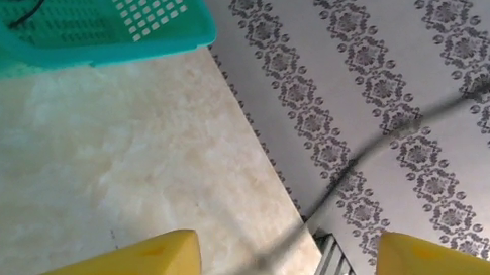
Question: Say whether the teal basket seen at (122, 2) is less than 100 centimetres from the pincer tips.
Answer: Yes.

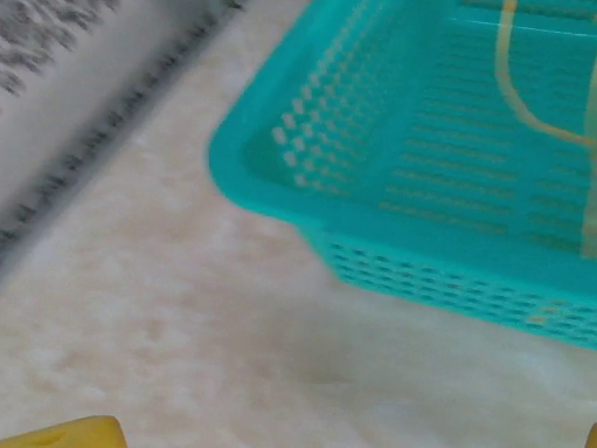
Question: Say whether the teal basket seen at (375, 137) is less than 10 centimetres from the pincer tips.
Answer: No.

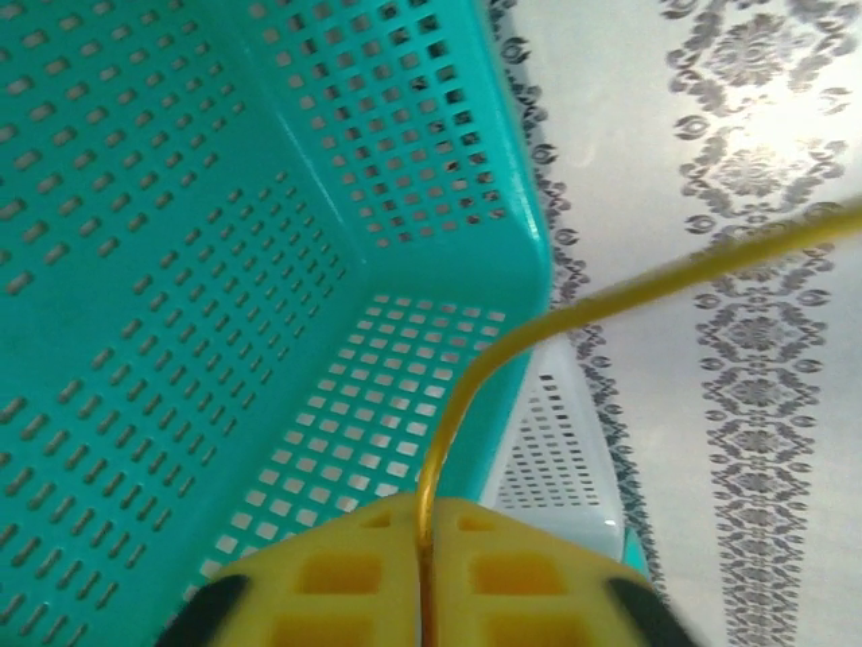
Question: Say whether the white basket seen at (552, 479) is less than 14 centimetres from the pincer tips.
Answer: No.

